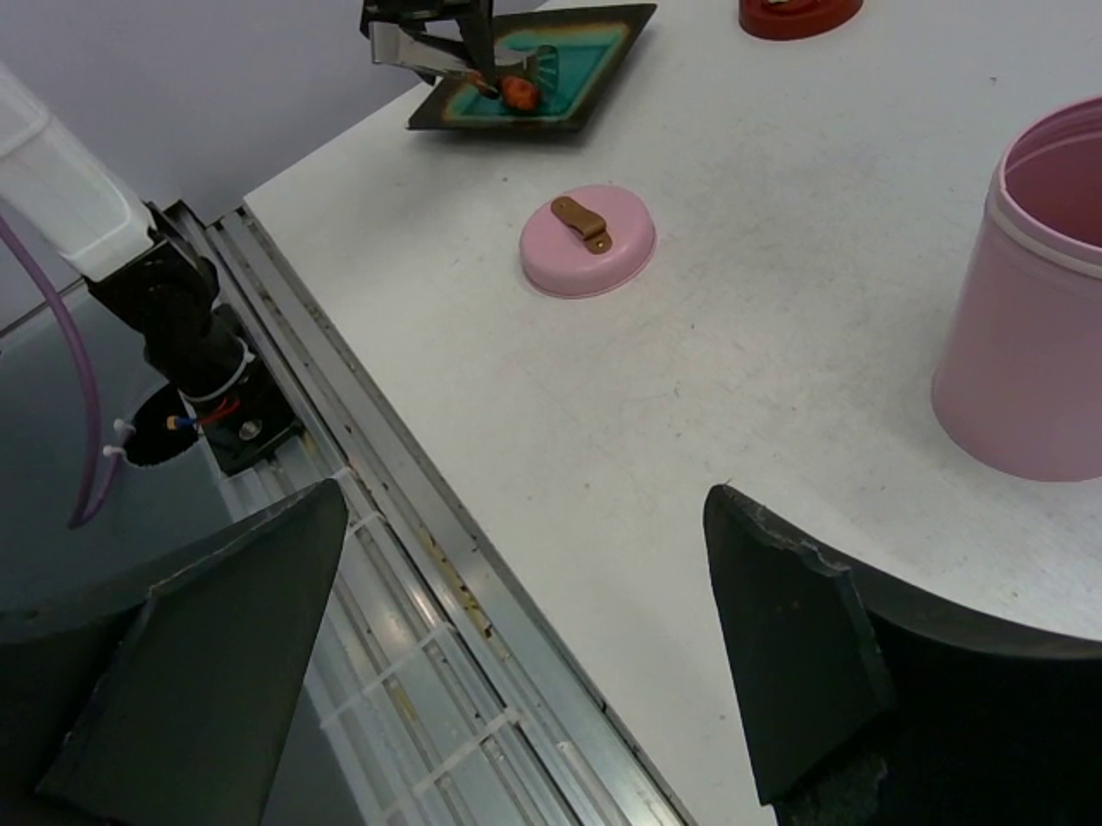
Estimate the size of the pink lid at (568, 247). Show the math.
Physical size ≈ 10.6 cm
Endpoints: (521, 263), (652, 220)
Size in pixels = √((652 - 521)² + (263 - 220)²) = 138 px
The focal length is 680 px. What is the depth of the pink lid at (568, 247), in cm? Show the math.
Distance from the camera = focal length × physical size / size in pixels = 680 × 10.6 / 138 = 52.2 cm
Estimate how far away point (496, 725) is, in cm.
36.5
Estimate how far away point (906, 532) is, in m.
0.36
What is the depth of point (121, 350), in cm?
65.7
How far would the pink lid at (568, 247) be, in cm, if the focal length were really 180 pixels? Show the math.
Distance from the camera = focal length × physical size / size in pixels = 180 × 10.6 / 138 = 13.8 cm
